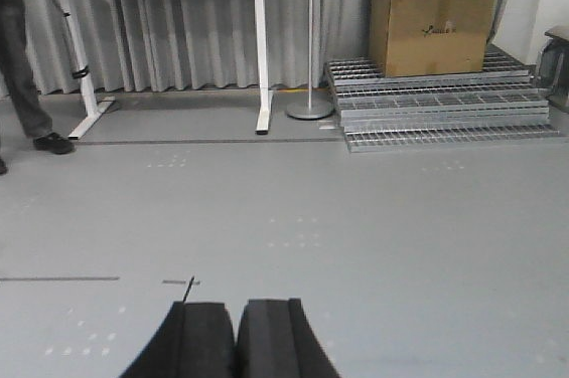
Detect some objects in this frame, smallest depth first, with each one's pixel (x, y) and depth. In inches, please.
metal grate platform: [366, 141], 93.7 in
metal grate platform: [531, 99], 94.4 in
metal grate platform: [424, 122], 95.3 in
black shoe: [54, 143], 100.3 in
metal grate platform: [352, 93], 101.0 in
metal grate platform: [361, 71], 107.1 in
round metal pole base: [319, 109], 109.6 in

